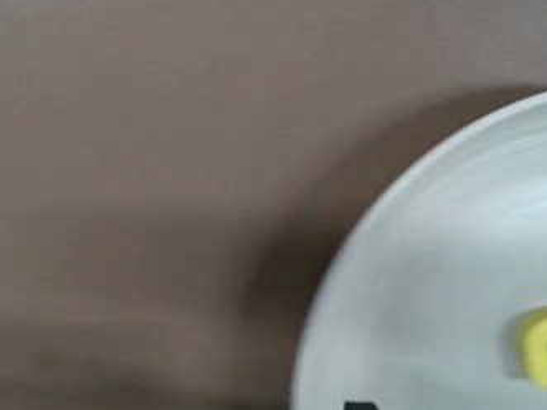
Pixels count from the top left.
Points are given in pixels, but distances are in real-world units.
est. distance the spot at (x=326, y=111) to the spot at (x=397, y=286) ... 6.3 centimeters.
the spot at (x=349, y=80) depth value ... 20.9 centimeters.
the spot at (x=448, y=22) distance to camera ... 21.1 centimeters.
